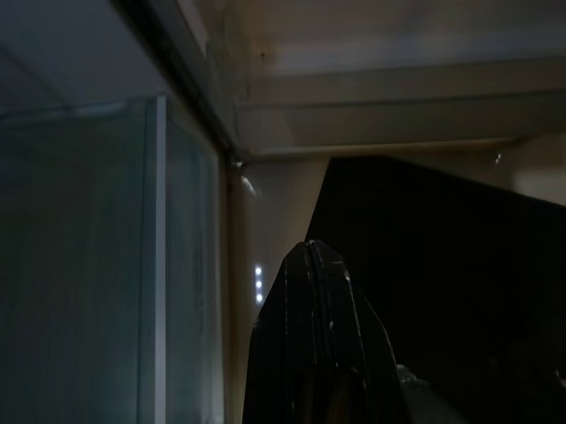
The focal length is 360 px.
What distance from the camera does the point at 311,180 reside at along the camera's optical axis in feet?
2.35

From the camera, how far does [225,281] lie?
636 mm

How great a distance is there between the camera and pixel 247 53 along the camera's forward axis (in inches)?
14.70

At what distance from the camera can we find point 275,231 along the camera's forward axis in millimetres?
699

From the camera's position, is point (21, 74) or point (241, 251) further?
point (241, 251)

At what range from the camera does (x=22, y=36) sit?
0.32 metres

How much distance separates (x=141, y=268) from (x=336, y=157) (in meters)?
0.45

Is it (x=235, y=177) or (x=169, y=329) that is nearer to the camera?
(x=169, y=329)

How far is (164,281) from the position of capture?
1.295 ft

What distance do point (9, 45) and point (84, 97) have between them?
10.1 centimetres

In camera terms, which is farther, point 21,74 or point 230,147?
point 230,147

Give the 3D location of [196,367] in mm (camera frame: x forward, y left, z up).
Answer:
(542, 135, -243)

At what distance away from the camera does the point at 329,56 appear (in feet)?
1.28

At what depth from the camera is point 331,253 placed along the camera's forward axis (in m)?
0.09

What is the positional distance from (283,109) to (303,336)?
372 millimetres

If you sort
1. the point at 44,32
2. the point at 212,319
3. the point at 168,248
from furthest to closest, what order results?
the point at 212,319, the point at 168,248, the point at 44,32

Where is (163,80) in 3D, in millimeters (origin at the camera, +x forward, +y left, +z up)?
(409, 141, 152)

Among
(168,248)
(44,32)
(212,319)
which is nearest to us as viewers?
(44,32)

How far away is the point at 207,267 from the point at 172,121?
24.8 centimetres

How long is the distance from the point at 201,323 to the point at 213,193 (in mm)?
223

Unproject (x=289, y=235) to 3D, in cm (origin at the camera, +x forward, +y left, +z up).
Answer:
(69.5, -1.1, -4.8)

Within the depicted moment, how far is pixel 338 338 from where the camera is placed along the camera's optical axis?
66 millimetres

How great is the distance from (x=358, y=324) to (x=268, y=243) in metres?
0.63
